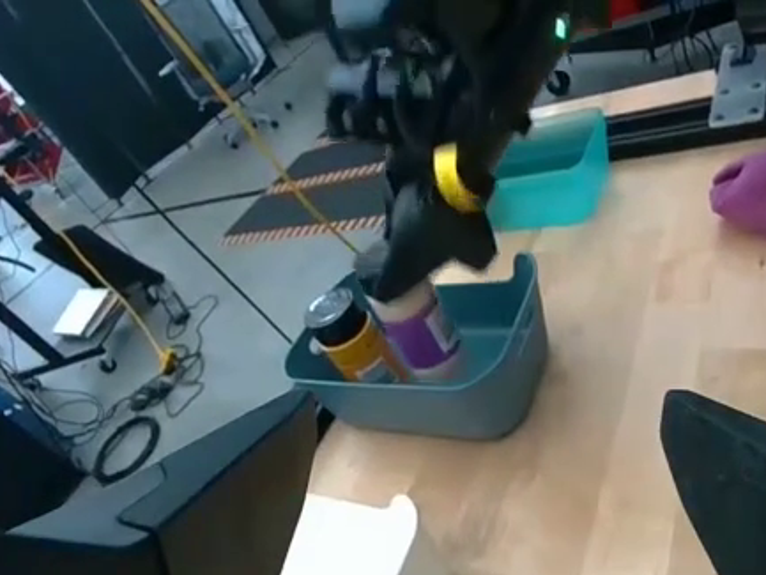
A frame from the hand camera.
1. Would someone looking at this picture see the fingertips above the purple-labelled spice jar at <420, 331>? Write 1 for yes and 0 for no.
0
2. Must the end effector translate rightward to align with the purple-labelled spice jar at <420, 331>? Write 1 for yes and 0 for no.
0
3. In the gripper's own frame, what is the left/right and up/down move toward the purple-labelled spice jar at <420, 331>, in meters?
left 0.020 m, then down 0.088 m
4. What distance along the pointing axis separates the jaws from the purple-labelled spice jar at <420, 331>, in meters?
0.282 m
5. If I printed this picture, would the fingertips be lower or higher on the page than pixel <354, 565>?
higher
